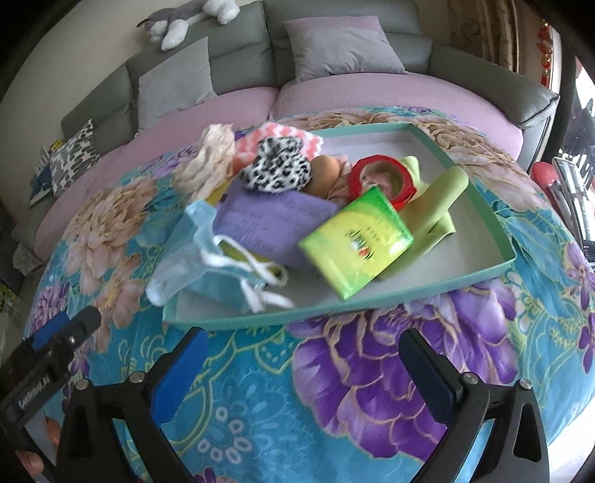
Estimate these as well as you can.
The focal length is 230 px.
> Checking: how far is the point at (467, 199) from my camera right now? Measure in centimeters. Digits only.
18.2
> From the point at (386, 248), how far is the blue face mask at pixel (197, 260)? Measure in centimeters. Digits only. It may not be in the frame, in which case answer n/a.
11.6
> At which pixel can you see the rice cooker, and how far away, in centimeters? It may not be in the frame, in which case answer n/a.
n/a
